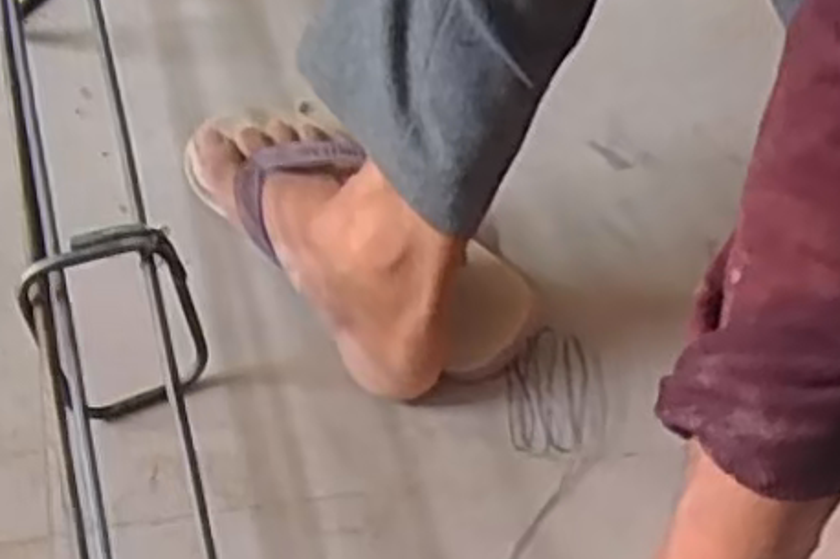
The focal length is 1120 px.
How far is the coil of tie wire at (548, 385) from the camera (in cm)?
67.2
